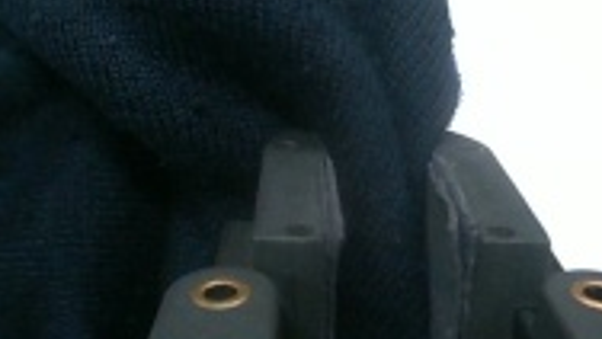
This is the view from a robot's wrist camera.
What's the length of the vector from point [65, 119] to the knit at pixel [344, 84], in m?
0.055
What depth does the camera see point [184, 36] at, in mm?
104
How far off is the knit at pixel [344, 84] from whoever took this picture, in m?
0.100
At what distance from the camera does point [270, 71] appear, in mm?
103
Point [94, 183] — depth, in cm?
12.4
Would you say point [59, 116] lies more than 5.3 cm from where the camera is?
yes
